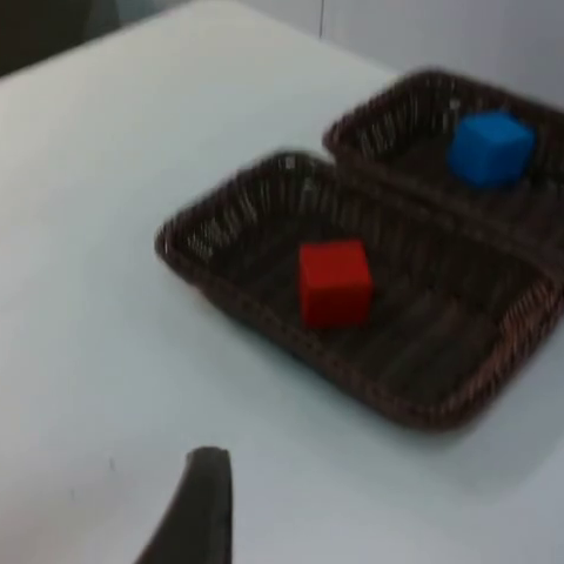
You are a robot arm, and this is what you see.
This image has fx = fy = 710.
### Scanning the photo from top to bottom, which of the blue cube at [492, 147] or the red cube at [335, 276] would you reach last?
The red cube.

### Seen from the camera, does reaching the red cube at [335, 276] from its left put the hand between the blue cube at [492, 147] and the red cube at [335, 276]?
No.

### Scanning the image from right to left, is the blue cube at [492, 147] passed before the red cube at [335, 276]?
Yes.

### If the image is revealed gradually from the bottom up, which of the blue cube at [492, 147] or the red cube at [335, 276] appears last?
The blue cube.

